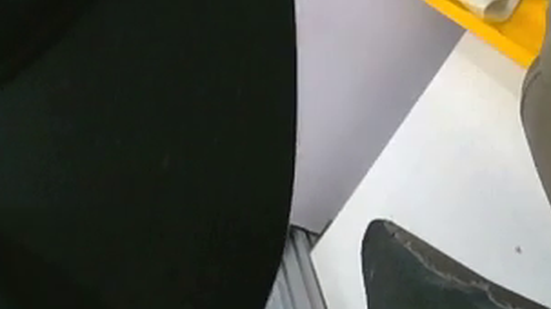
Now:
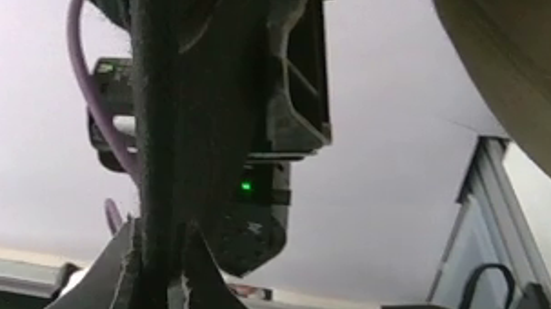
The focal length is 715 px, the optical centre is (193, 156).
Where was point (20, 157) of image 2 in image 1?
out of view
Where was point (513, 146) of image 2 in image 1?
[324, 240]
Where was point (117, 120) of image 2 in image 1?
hidden
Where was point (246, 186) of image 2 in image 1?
hidden
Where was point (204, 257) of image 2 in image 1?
on the gripper
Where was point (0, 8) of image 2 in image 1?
out of view
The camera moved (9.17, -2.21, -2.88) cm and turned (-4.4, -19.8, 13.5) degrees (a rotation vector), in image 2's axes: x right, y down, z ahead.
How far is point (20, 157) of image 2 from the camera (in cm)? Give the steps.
In image 1: out of view, so can't triangulate
Depth ≈ 91.8 cm
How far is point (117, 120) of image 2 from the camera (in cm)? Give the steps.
In image 1: hidden, so can't triangulate
Depth ≈ 41.5 cm
